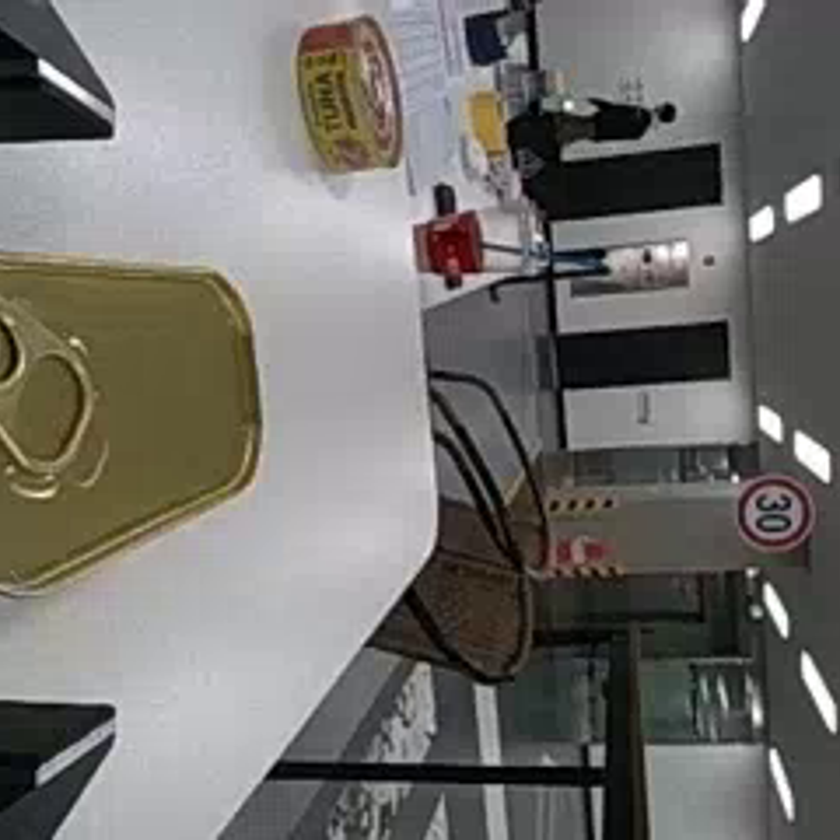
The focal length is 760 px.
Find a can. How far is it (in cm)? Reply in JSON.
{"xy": [54, 393], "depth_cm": 13.4}
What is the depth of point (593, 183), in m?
8.536
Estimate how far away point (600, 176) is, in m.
8.507
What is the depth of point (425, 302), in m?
1.009
